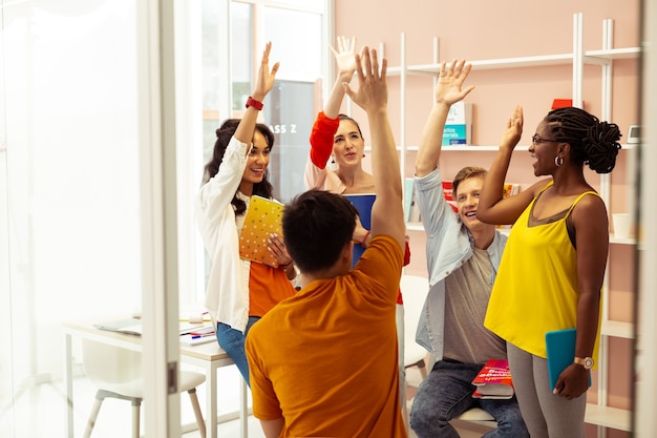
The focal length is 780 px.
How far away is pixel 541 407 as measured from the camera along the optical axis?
7.59 feet

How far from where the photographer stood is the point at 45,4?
2.04 m

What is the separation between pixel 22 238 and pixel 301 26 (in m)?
3.47

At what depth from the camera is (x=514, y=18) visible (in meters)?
4.14

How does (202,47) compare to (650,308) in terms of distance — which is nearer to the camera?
(650,308)

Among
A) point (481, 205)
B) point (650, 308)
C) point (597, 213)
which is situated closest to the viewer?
point (650, 308)

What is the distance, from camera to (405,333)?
147 inches

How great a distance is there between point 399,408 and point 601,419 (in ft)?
6.62

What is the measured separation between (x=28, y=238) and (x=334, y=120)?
109 centimetres

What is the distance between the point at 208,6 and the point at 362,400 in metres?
3.78

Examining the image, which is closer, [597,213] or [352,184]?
[597,213]

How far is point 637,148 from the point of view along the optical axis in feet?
4.04

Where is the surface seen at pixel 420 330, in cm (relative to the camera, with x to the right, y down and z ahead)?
(36, 43, 303)

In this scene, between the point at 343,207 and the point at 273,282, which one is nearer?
the point at 343,207

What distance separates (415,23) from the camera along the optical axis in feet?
15.0

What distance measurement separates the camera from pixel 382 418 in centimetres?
177

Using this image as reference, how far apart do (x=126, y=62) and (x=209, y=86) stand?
329cm

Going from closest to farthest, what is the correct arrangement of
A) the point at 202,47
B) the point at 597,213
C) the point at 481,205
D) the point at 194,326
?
1. the point at 597,213
2. the point at 481,205
3. the point at 194,326
4. the point at 202,47

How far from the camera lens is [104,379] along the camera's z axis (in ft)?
6.22

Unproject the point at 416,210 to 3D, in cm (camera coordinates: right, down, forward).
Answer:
(49, -5, 441)

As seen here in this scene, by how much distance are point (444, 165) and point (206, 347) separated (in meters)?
2.04

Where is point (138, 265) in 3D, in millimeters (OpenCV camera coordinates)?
(-435, 106, 1789)

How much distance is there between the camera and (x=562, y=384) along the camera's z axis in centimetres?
220
